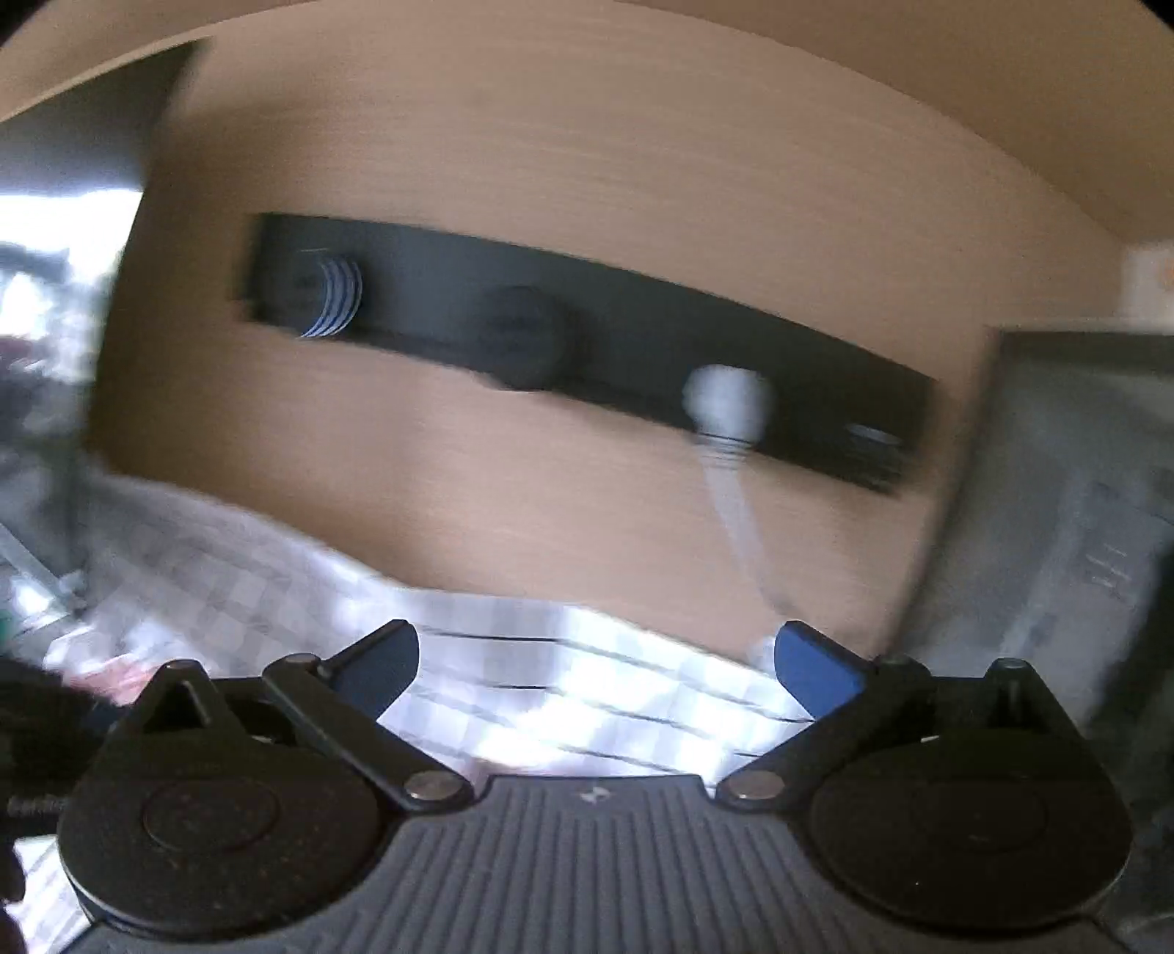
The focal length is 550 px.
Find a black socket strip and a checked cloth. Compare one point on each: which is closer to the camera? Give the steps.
Black socket strip: pixel (588, 346), depth ≈ 31.0 cm
Checked cloth: pixel (558, 646), depth ≈ 38.3 cm
Compare the depths: 31.0 < 38.3
Answer: black socket strip
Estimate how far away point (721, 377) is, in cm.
28.4
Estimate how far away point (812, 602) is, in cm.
36.1
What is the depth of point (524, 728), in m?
0.393
